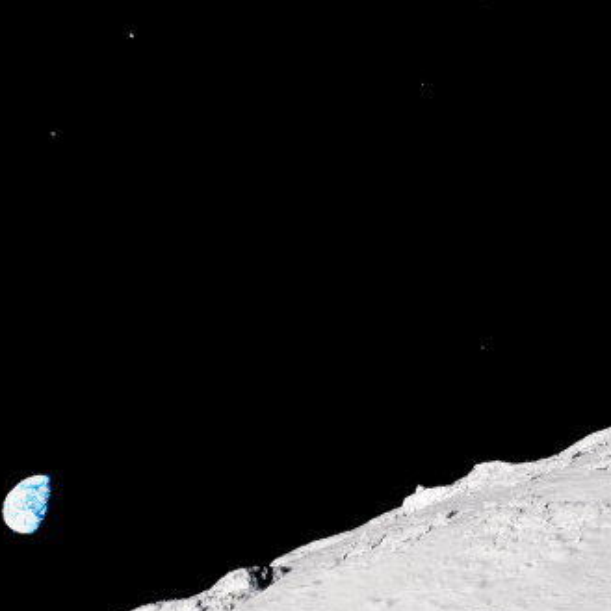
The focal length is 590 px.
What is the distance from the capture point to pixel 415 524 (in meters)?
39.1

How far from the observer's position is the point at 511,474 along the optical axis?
151 ft

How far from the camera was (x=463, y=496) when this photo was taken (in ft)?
145

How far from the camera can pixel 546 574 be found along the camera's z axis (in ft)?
77.4

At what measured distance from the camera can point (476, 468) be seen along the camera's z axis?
50.2 meters

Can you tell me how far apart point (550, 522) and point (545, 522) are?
21.4 inches

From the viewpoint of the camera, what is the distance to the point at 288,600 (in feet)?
110

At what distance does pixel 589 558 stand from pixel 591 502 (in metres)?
5.64

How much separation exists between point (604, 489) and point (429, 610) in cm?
1454

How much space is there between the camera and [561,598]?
21.0 m

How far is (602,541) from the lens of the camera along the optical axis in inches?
975

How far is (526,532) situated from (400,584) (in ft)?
24.2

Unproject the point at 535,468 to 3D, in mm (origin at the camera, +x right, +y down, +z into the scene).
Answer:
(17926, 12870, 42570)

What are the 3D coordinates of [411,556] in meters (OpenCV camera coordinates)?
(6.15, 14.80, 32.45)

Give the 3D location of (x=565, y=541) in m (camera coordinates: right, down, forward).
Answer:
(12.80, 11.74, 26.22)

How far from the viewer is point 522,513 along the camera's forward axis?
1223 inches

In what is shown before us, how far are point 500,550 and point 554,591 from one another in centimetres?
615
